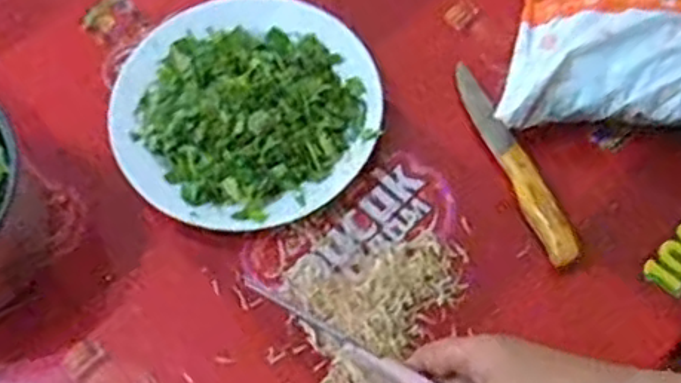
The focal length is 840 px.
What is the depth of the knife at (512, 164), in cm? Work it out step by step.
Edges: (456, 64), (572, 264)
Real size across the line of sight ≈ 18.8 cm
Size in pixels = √((572 − 456)² + (264 − 64)²) = 231 px
Distance = focal length × real size / size in pixels = 840 × 18.8 / 231 = 68.4 cm
